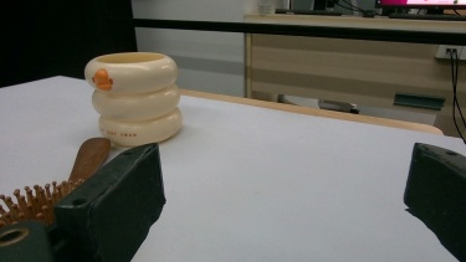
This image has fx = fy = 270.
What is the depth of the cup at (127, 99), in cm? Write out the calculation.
Actual size ≈ 9.8 cm
Opposite edges: (93, 103), (179, 94)
Size in pixels = √((179 − 93)² + (103 − 94)²) = 86 px
Distance from the camera = focal length × actual size ÷ size in pixels = 270 × 9.8 ÷ 86 = 30.8 cm
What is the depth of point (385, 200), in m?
0.245
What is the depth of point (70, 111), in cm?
43.4
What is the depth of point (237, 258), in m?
0.187
